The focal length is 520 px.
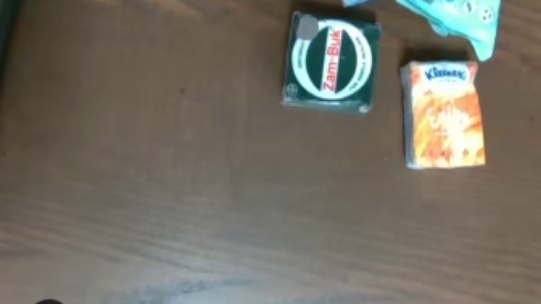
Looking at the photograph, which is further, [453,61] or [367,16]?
[367,16]

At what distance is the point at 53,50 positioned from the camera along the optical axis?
384mm

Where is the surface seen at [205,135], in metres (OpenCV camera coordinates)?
(-0.045, -0.012, 0.380)

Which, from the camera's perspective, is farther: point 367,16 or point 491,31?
point 367,16

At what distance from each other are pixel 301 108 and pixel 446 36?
12.3 centimetres

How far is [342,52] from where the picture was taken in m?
0.36

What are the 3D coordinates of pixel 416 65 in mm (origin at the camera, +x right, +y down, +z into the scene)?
(100, -60, 351)

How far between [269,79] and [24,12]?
17.9cm

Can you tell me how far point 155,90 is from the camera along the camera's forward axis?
1.253 feet

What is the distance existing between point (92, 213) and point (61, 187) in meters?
0.03

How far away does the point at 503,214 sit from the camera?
37.5 centimetres

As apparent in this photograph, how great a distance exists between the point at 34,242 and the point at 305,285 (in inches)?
7.47

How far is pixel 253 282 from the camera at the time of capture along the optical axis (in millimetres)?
374

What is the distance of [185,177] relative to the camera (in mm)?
378

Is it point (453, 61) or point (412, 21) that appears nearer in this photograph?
point (453, 61)

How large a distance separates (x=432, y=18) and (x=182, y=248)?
23.9cm

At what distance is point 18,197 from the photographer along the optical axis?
37.8 cm

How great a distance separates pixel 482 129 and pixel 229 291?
0.692ft

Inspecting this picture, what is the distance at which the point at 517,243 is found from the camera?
1.226 feet

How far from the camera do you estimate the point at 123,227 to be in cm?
37.7

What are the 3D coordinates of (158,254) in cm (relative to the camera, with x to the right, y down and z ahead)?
(-7.7, 7.2, 37.6)
